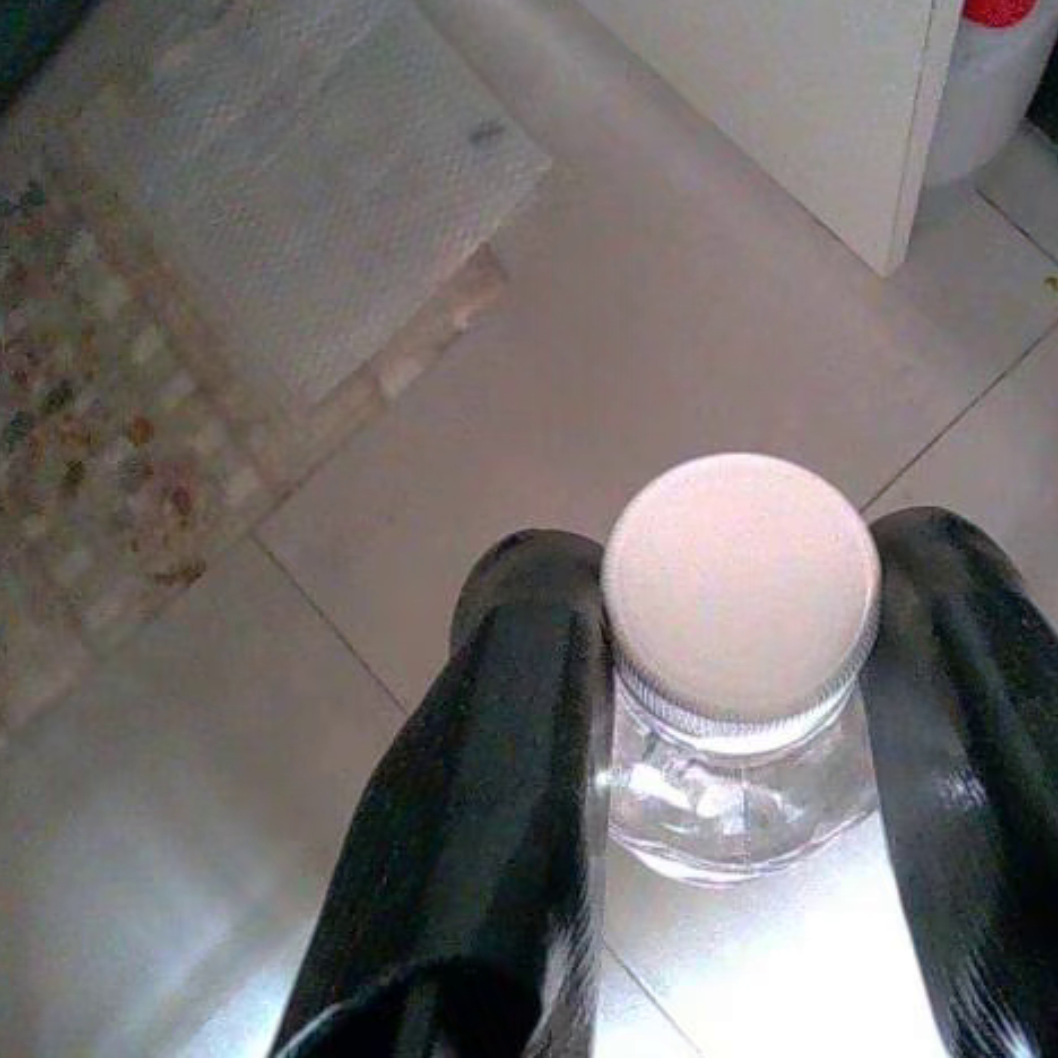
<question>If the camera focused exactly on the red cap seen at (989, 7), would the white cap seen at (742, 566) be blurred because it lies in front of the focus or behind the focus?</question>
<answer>in front of the focus</answer>
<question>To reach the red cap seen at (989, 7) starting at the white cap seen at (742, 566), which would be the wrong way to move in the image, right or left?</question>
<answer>left</answer>
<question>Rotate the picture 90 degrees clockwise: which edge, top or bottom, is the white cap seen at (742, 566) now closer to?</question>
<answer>bottom</answer>
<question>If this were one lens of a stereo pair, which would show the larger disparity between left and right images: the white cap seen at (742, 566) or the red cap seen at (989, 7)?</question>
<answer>the white cap</answer>
